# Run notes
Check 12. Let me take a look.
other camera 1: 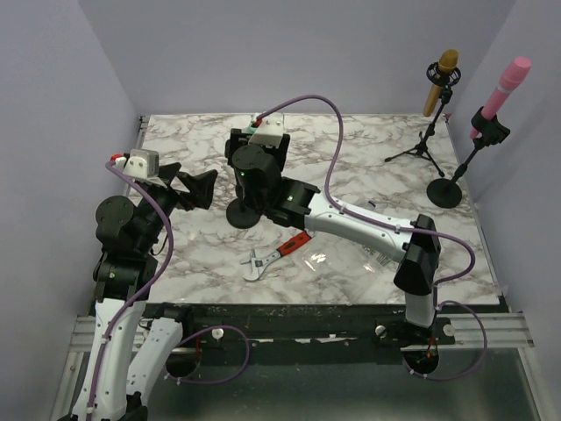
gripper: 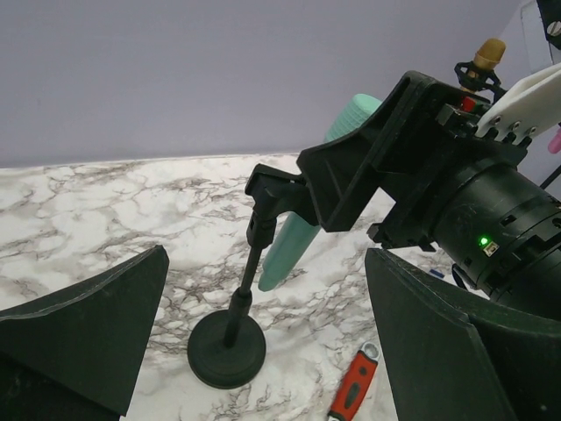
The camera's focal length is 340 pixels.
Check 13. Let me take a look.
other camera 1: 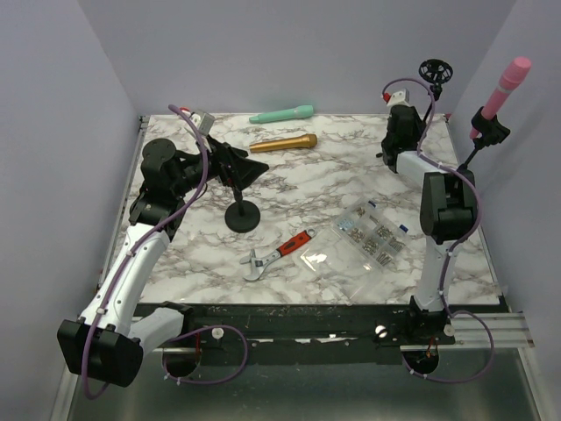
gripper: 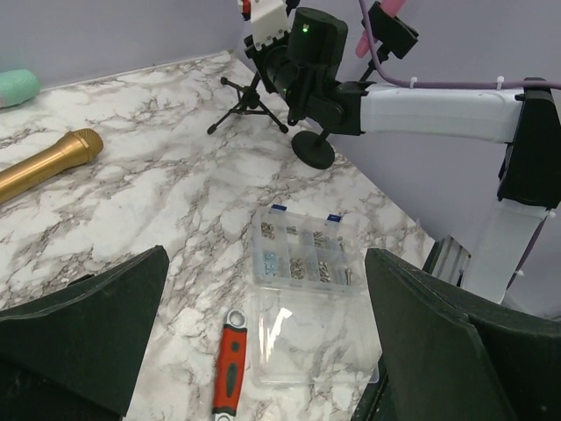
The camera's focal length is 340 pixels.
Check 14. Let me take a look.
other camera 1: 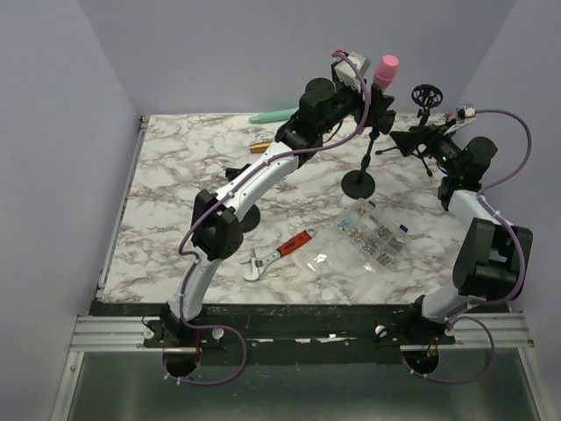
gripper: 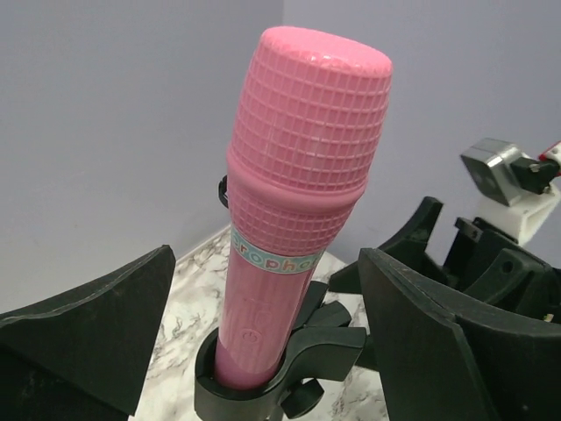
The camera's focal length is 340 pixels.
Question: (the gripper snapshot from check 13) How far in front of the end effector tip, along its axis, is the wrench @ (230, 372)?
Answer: Approx. 4.1 centimetres

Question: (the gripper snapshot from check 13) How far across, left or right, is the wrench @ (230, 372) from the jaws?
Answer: Left by 6.0 centimetres

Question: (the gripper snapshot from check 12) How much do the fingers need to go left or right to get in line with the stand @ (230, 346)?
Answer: Left by 6.6 centimetres

